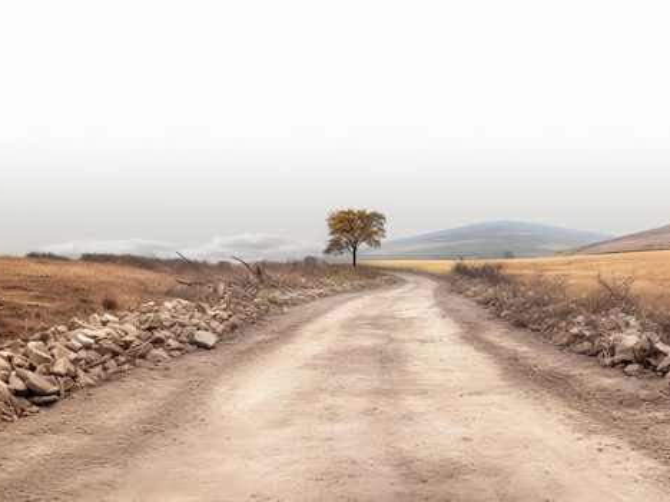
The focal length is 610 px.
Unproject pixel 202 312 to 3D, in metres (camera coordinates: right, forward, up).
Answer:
(-3.86, 17.83, -1.80)

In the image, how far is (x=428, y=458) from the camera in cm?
637

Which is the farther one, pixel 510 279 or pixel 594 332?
pixel 510 279

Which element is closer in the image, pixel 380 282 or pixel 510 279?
pixel 510 279

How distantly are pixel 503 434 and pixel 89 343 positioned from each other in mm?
8150

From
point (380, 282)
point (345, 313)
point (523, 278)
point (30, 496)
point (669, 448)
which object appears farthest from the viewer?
point (380, 282)

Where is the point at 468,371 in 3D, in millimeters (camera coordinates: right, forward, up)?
(2463, 11230, -2214)

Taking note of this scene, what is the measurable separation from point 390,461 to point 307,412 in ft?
7.48

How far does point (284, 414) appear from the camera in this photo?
328 inches

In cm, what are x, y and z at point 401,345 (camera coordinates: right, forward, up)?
(155, 1424, -221)

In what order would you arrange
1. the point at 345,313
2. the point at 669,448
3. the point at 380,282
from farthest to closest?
the point at 380,282 → the point at 345,313 → the point at 669,448

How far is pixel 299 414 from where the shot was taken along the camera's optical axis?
8299 mm

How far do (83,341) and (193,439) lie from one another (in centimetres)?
554

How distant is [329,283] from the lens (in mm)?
40377

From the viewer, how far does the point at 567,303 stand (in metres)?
17.6

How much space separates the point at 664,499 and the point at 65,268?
21095mm

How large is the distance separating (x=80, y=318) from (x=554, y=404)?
11.0 meters

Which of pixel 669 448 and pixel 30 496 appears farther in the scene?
pixel 669 448

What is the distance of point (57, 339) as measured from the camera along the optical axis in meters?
11.9

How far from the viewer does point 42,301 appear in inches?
594

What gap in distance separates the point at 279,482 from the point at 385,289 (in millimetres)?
34309

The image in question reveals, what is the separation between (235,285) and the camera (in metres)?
26.0

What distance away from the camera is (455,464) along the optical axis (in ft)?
20.3
